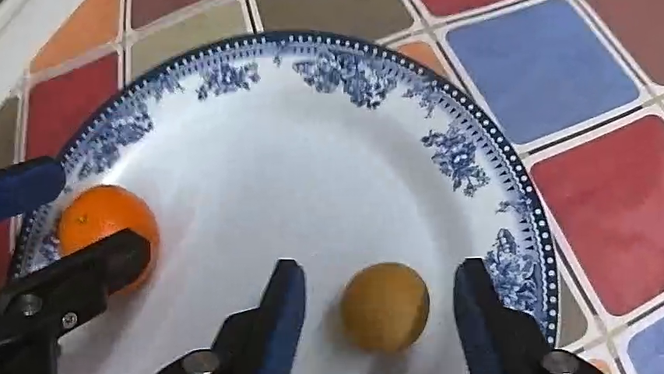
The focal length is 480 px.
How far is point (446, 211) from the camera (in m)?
0.166
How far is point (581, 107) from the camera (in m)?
0.190
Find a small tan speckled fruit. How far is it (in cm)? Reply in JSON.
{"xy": [387, 298], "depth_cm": 13.3}
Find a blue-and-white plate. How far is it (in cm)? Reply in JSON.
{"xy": [331, 153], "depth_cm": 18.7}
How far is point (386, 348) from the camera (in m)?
0.135
